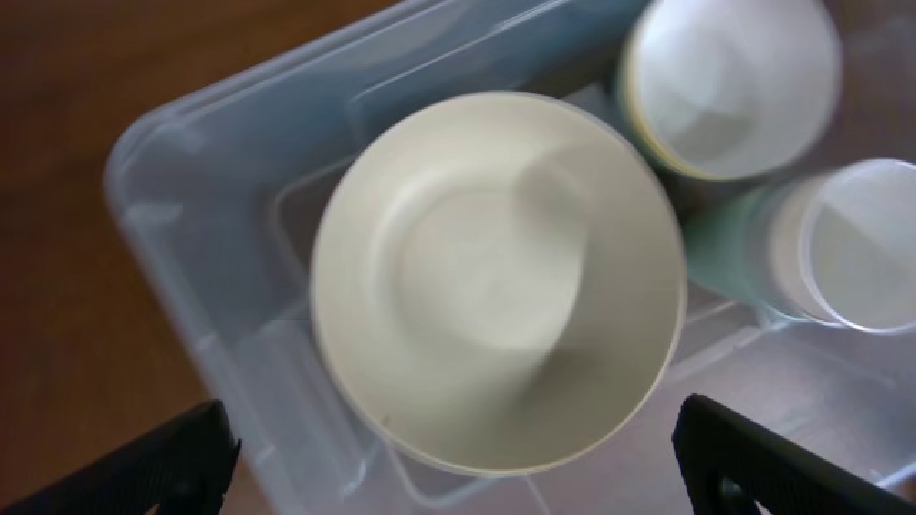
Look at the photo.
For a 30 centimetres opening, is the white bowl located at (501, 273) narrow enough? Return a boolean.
true
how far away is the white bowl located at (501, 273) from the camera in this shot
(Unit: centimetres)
about 29.6 centimetres
